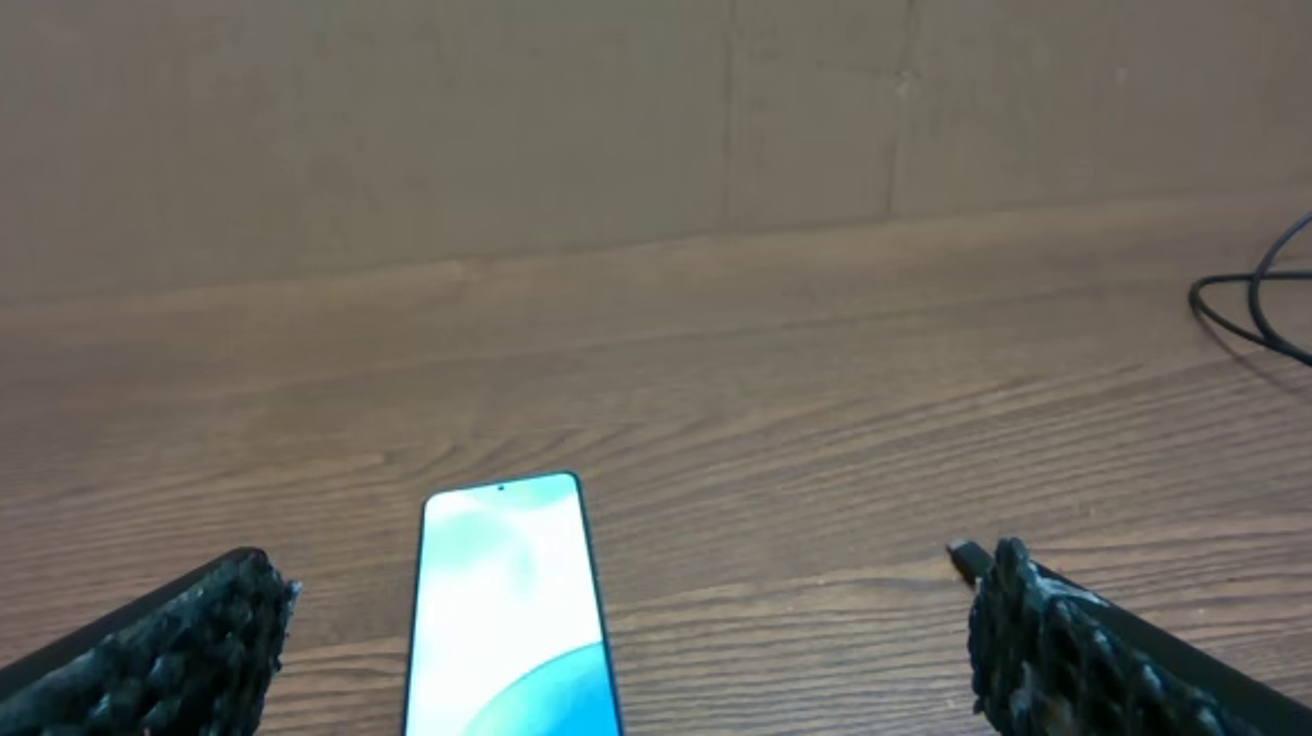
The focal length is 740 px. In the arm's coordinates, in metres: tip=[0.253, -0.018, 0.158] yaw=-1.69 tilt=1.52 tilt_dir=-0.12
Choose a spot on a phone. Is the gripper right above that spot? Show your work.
Phone: pixel (509, 664)
Where the gripper would land: below the image
Error right in the image: about -0.052 m
Error up in the image: about 0.109 m
Image right, in the arm's axes = (cos(yaw), sin(yaw)) = (cos(-1.69), sin(-1.69)) = (-0.119, -0.993)
Image up, in the arm's axes = (-sin(yaw), cos(yaw)) = (0.993, -0.119)
Move = error right * image right + error up * image up = -0.052 * (-0.119, -0.993) + 0.109 * (0.993, -0.119) = (0.114, 0.039) m
Goal = tip + move = (0.253, -0.018) + (0.114, 0.039) = (0.367, 0.021) m
Length of the move = sqrt(0.114^2 + 0.039^2) = 0.120 m
Lined up (within 0.02 m)? 0.120 >= 0.02, so no
